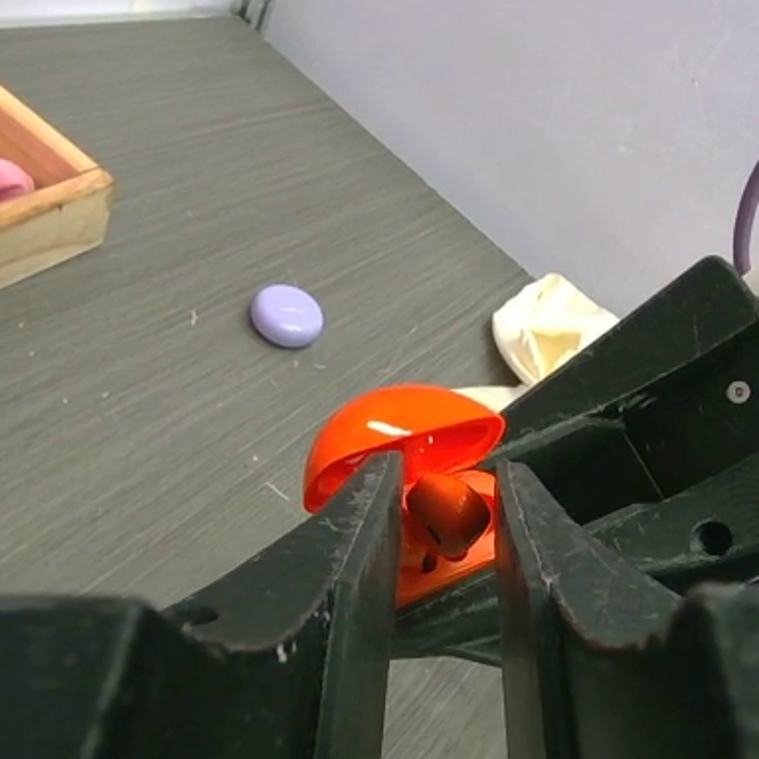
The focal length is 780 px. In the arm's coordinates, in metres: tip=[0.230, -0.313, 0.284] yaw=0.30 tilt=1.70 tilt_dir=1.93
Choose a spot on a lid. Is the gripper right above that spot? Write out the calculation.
Lid: at (443, 431)
Where the gripper would land: (426, 495)
Error right in the picture ≈ -0.001 m
Error up in the picture ≈ 0.012 m
Picture right, in the arm's axes = (cos(yaw), sin(yaw)) = (cos(0.30), sin(0.30)) = (0.955, 0.296)
Picture up, in the arm's axes = (-sin(yaw), cos(yaw)) = (-0.296, 0.955)
Move = error right × picture right + error up × picture up = -0.001 × (0.955, 0.296) + 0.012 × (-0.296, 0.955) = (-0.005, 0.011) m
New position = tip + move = (0.230, -0.313) + (-0.005, 0.011) = (0.225, -0.302) m
Distance to move = √((-0.005)² + 0.011²) = 0.012 m
Lined up (within 0.02 m)? 0.012 < 0.02, so yes
